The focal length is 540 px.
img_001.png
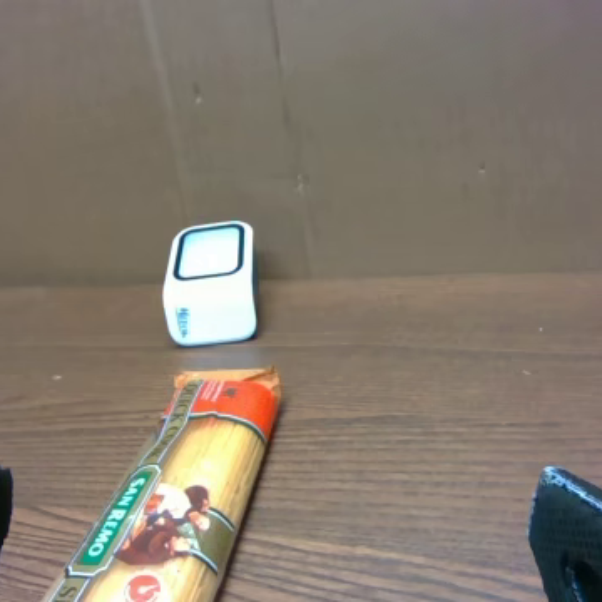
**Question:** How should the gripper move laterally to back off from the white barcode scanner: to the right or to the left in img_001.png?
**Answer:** right

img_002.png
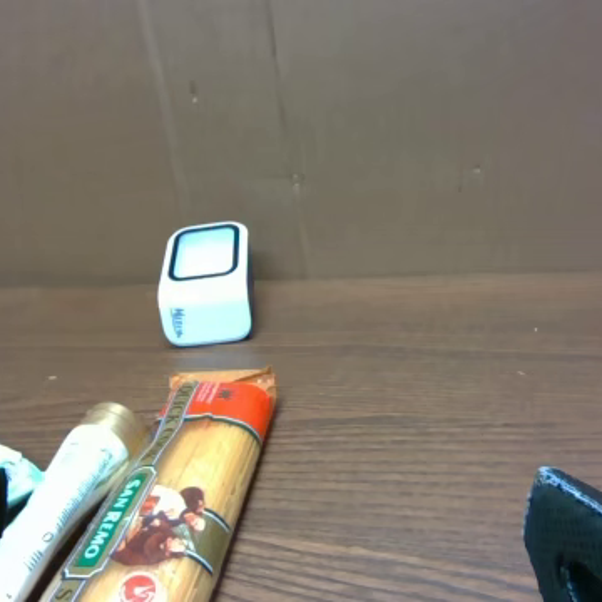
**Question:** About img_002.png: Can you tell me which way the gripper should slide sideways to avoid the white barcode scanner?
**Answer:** right

